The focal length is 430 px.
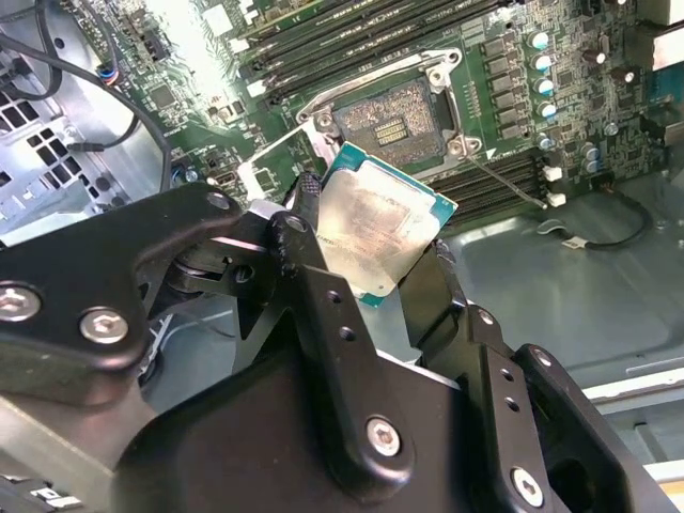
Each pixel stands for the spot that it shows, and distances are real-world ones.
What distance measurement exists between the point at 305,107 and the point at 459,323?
0.185 meters

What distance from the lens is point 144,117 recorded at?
0.837 feet

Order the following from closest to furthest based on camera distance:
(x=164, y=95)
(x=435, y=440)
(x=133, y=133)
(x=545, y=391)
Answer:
(x=435, y=440) → (x=545, y=391) → (x=164, y=95) → (x=133, y=133)

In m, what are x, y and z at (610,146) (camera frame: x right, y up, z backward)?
(0.173, 0.069, -0.269)

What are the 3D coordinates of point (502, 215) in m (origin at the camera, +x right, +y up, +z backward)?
(0.115, 0.028, -0.298)

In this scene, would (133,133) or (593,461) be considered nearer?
(593,461)

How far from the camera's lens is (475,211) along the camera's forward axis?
29.6cm

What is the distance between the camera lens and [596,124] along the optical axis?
0.260 metres

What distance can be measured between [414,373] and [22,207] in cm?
25.1

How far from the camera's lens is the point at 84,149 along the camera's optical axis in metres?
0.284

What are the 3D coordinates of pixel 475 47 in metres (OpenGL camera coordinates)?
(0.076, 0.116, -0.236)

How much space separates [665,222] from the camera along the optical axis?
0.240 metres

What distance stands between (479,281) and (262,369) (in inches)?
8.80

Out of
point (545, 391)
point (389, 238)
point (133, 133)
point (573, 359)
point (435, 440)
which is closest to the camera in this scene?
point (435, 440)

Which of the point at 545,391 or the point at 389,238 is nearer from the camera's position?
the point at 545,391

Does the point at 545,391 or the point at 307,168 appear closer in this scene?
the point at 545,391

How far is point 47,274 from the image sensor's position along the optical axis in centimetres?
6.3

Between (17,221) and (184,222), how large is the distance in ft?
0.654

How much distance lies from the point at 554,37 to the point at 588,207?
0.110 m

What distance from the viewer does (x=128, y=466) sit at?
0.053 m

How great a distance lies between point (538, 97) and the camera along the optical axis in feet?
0.825

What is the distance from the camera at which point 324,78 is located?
0.808 ft

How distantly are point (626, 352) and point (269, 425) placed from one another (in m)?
0.199
